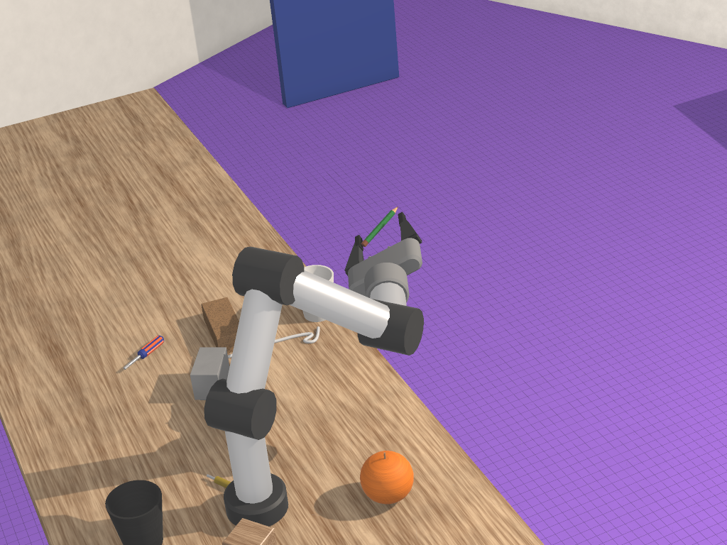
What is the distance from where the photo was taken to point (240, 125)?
187.39 inches

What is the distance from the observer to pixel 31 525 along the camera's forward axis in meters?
3.085

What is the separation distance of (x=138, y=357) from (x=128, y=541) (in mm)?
453

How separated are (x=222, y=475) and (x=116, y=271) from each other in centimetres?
62.8

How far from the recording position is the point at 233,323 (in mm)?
2183

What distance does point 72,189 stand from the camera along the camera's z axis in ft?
8.837

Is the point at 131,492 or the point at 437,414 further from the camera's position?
the point at 437,414

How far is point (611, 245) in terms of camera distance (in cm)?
389.1

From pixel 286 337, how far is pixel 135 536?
519mm

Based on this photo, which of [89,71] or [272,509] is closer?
[272,509]

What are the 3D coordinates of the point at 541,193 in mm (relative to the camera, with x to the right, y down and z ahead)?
(561, -250, 4181)

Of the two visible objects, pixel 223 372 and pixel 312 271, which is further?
pixel 312 271

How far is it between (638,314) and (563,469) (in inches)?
26.25

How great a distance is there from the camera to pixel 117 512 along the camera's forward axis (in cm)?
180.0

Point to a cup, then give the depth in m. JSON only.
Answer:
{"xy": [137, 512], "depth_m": 1.824}

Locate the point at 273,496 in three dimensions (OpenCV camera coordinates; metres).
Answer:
(-0.124, 0.308, 1.823)

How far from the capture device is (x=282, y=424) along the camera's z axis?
6.590 feet

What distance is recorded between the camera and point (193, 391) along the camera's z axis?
6.778 ft

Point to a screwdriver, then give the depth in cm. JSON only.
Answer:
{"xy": [147, 349], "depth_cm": 217.7}
